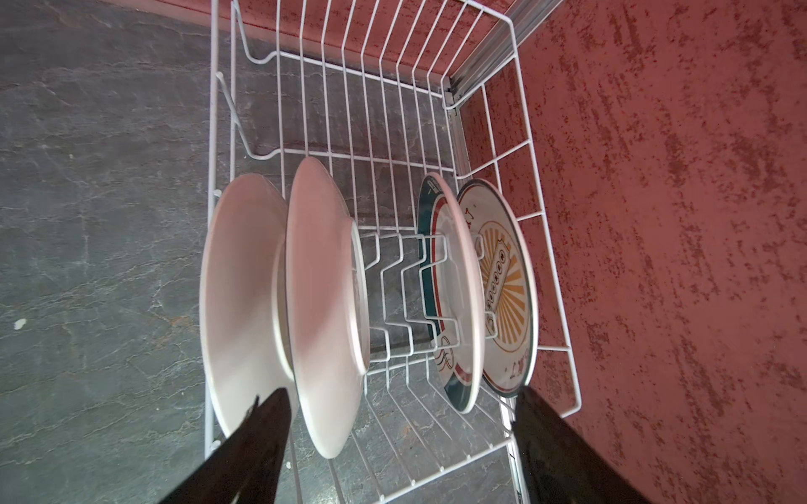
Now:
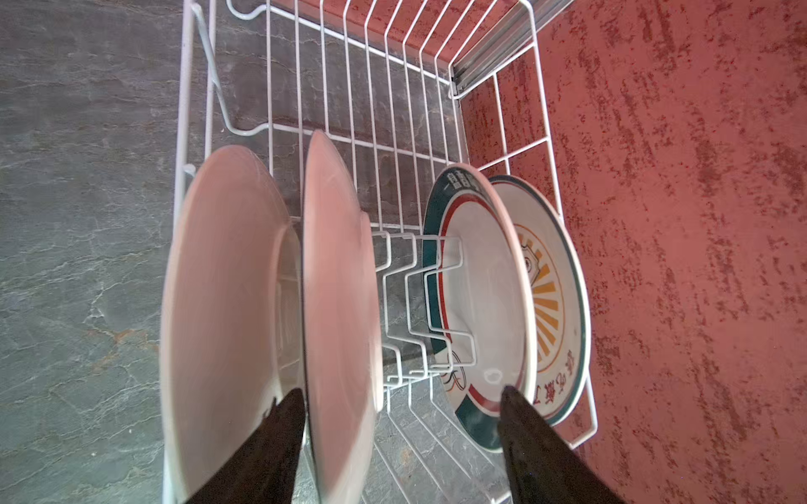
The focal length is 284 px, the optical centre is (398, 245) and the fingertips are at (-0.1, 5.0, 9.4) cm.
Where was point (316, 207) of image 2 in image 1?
[298, 222]
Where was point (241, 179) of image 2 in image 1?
[254, 200]
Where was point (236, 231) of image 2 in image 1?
[247, 237]
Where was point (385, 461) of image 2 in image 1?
[385, 433]
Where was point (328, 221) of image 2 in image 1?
[309, 232]
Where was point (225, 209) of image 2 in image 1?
[238, 222]
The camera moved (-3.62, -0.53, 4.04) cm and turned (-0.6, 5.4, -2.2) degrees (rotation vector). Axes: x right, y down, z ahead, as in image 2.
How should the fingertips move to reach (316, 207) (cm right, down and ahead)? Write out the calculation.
Same point in image 1: (298, 222)
Lens distortion: small
Corrected for the turn = (298, 222) rotated by (0.6, -5.4, 2.2) degrees = (268, 214)
Shift in x = 268 - 316 = -48 px
Pixels from centre = 268 - 398 = -130 px
Depth = (focal length × move right - pixels from centre × move ahead) / shift = (284 × (-3.62) - (-130) × 4.04) / (-48) = (-1028.08 - (-525.2)) / (-48) = -502.88 / (-48) = 10.5 cm
Right of the camera = (x - centre x) × depth / focal length = (316 - 398) × 10.5 / 284 = -3.0 cm
Down from the camera = (y - centre y) × depth / focal length = (207 - 245) × 10.5 / 284 = -1.4 cm
Offset = (right, down, depth) - fingertips = (-3.0, -1.4, 10.5) - (-0.1, 5.0, 9.4) = (-2.9, -6.4, 1.1) cm
Between the fingers? no
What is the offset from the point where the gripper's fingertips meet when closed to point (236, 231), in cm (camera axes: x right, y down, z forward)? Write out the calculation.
Same point in image 1: (247, 237)
Lens distortion: small
Corrected for the turn = (247, 237) rotated by (0.6, -5.4, 2.2) degrees = (211, 227)
Shift in x = 211 - 236 = -25 px
Pixels from centre = 211 - 398 = -187 px
Depth = (focal length × move right - pixels from centre × move ahead) / shift = (284 × (-3.62) - (-187) × 4.04) / (-25) = (-1028.08 - (-755.48)) / (-25) = -272.6 / (-25) = 10.9 cm
Right of the camera = (x - centre x) × depth / focal length = (236 - 398) × 10.9 / 284 = -6.2 cm
Down from the camera = (y - centre y) × depth / focal length = (231 - 245) × 10.9 / 284 = -0.5 cm
Offset = (right, down, depth) - fingertips = (-6.2, -0.5, 10.9) - (-0.1, 5.0, 9.4) = (-6.1, -5.5, 1.5) cm
Between the fingers? no
